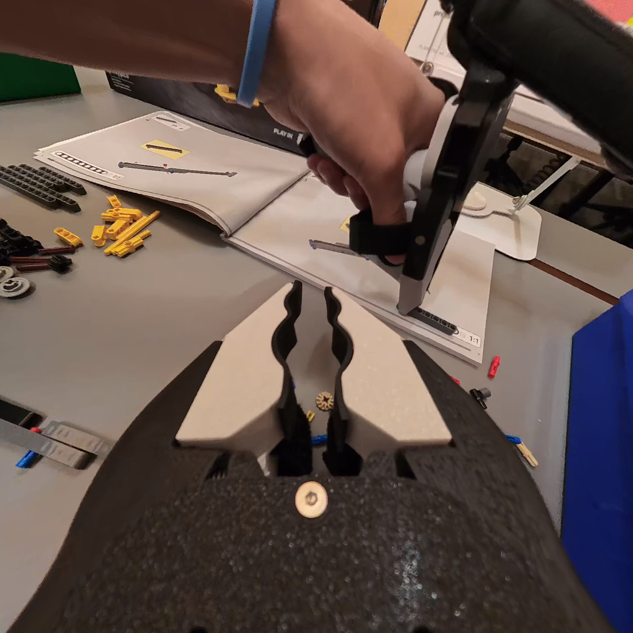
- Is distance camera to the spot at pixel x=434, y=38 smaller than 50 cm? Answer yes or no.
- Yes
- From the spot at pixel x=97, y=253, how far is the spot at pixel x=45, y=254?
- Close to 0.037 m.
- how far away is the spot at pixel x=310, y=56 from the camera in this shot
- Around 0.123 m.
